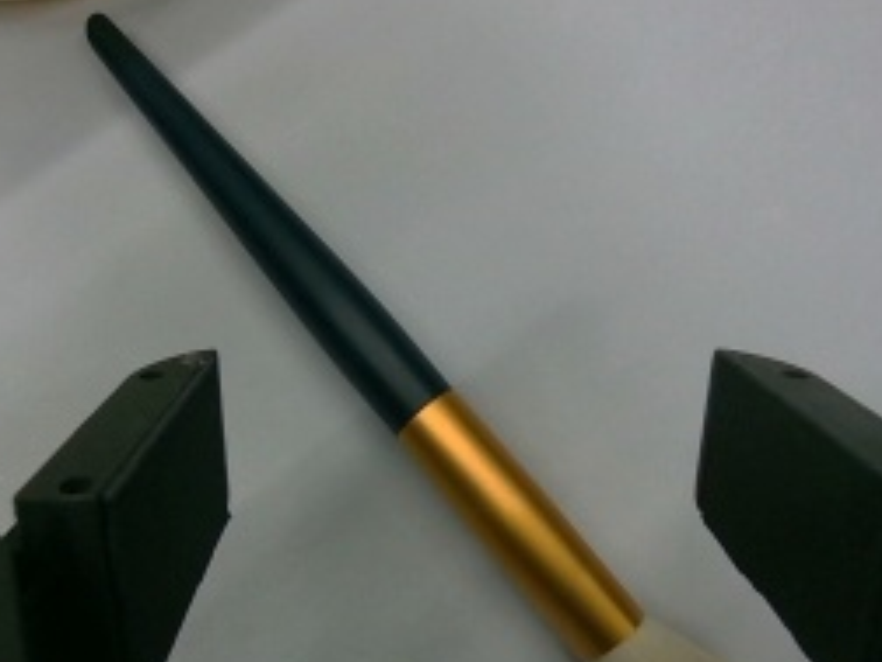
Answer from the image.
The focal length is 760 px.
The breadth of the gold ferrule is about 0.012 m.
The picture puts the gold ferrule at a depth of 0.117 m.
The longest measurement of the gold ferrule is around 0.047 m.
